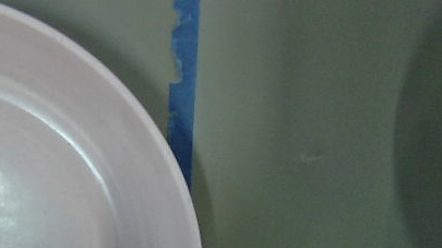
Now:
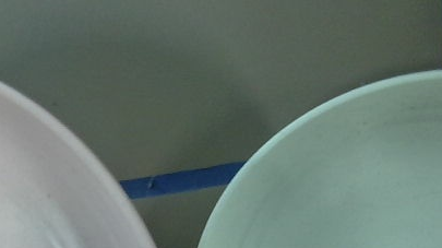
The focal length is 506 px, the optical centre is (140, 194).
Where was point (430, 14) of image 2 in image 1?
out of view
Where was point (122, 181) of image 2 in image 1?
out of view
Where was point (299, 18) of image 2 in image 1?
out of view
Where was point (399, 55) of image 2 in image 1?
out of view
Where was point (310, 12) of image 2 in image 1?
out of view
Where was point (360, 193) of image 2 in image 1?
out of view
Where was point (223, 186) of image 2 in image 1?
out of view
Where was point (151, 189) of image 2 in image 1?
out of view
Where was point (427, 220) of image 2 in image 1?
out of view
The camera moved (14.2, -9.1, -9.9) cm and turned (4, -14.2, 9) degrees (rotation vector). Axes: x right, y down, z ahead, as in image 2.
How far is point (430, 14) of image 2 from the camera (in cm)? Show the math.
In image 1: out of view, so can't triangulate
Depth ≈ 21.6 cm
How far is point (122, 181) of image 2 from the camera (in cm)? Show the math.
In image 1: out of view, so can't triangulate
Depth ≈ 25.8 cm
